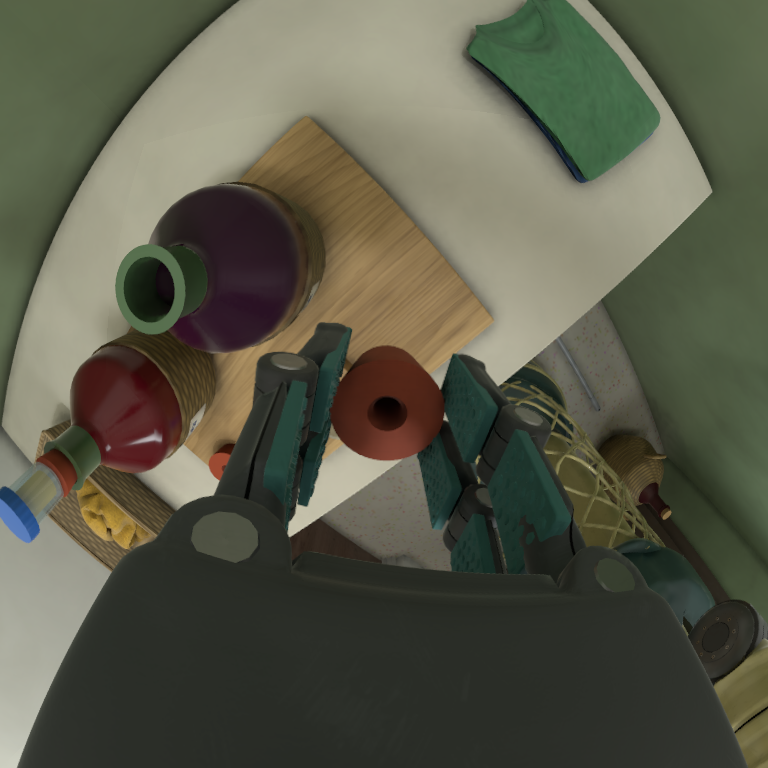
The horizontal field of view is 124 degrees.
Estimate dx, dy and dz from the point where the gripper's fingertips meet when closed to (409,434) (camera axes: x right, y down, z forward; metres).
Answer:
(0.008, 0.007, 0.007)

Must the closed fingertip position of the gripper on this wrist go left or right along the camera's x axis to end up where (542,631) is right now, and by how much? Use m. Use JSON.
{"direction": "right", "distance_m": 0.016}

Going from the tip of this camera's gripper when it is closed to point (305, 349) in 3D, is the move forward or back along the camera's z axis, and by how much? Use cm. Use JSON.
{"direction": "back", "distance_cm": 2.8}

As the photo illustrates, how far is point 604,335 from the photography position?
1.25m

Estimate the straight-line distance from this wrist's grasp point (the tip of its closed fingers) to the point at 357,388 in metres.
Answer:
0.01

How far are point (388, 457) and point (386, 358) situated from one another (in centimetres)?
4.1

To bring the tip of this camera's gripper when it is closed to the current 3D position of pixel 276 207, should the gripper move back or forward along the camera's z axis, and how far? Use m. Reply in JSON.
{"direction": "forward", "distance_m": 0.114}

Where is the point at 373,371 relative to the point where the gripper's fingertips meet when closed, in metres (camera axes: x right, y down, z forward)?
(-0.005, -0.017, -0.003)

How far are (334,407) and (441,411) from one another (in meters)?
0.04

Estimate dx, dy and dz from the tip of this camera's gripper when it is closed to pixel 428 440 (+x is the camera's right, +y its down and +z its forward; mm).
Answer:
(16, 10, 9)

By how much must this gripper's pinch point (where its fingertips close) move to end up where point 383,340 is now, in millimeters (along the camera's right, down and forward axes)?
(-2, -65, 300)

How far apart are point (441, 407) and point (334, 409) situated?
0.131ft

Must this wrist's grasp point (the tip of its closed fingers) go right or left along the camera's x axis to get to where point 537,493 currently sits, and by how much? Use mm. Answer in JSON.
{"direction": "right", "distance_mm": 30}

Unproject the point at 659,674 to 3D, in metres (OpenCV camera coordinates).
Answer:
(0.033, 0.035, 0.023)

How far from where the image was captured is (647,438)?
146.1cm

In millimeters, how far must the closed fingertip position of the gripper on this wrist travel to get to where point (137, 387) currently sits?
290

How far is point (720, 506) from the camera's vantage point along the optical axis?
3.378 ft

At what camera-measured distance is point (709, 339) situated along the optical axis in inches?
25.14

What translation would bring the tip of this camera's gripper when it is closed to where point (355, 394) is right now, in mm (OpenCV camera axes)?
(-12, -9, 0)

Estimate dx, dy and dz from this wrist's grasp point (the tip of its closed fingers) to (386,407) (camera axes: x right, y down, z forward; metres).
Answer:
(0.000, -0.002, 0.021)
